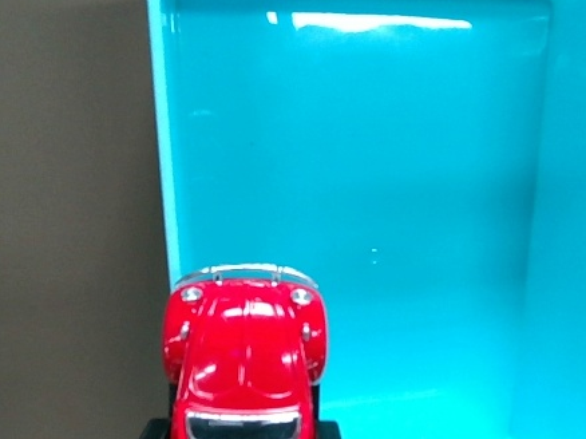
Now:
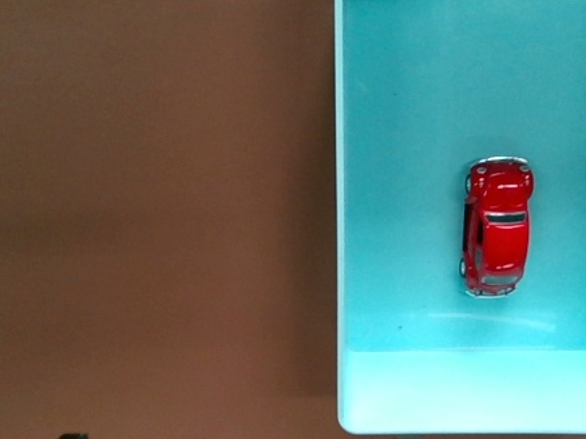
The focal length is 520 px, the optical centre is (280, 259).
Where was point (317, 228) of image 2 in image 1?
[153, 329]
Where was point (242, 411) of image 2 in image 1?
out of view
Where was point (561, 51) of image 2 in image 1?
[445, 94]
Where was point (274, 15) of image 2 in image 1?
[68, 30]
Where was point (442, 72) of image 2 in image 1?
[307, 117]
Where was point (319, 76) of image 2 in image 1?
[140, 120]
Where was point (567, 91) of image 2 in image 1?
[455, 142]
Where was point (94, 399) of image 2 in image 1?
out of view
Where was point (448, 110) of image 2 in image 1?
[318, 165]
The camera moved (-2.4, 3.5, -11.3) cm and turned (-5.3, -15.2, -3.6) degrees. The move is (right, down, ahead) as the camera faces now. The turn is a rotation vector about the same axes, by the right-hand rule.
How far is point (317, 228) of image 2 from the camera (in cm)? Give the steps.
Match in image 1: (153, 329)
Lens distortion: small
Corrected for the turn = (153, 329) rotated by (5.3, 15.2, 3.6) degrees = (291, 275)
Parallax in y = 275 - 228 = 47 px
Pixels from centre = 275 - 259 = 16 px
Depth = (focal length * move down - pixels from centre * move ahead) / parallax = (520 * 3.5 - 16 * (-11.3)) / 47 = (1820 - (-180.8)) / 47 = 2000.8 / 47 = 42.6 cm
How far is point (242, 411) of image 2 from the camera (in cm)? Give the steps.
Match in image 1: out of view, so can't triangulate
Depth by eye ≈ 49.2 cm
